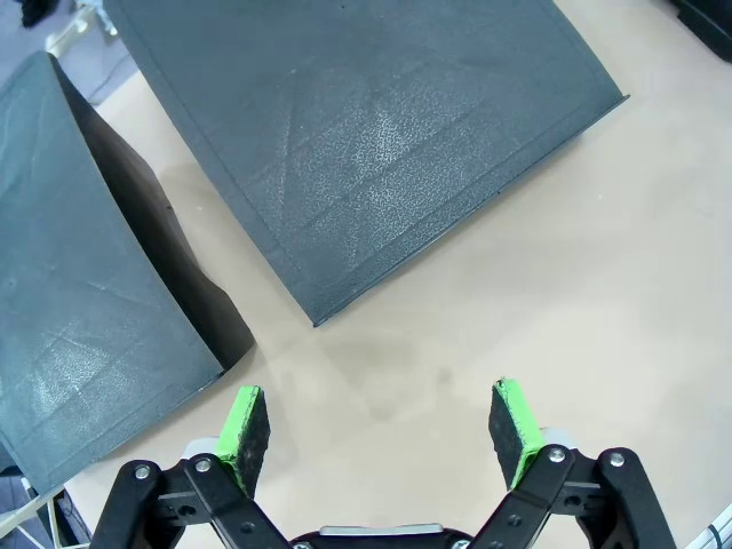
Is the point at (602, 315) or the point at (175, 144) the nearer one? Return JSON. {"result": "point at (602, 315)"}
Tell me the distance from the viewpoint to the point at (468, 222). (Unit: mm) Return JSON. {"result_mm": 250}
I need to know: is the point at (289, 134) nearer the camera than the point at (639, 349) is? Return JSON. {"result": true}
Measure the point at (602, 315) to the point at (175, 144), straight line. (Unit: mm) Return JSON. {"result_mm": 327}
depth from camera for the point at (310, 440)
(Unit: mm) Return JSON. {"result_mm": 248}
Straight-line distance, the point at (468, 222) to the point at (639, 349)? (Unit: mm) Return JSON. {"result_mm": 143}
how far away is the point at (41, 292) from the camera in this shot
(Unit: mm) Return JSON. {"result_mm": 193}
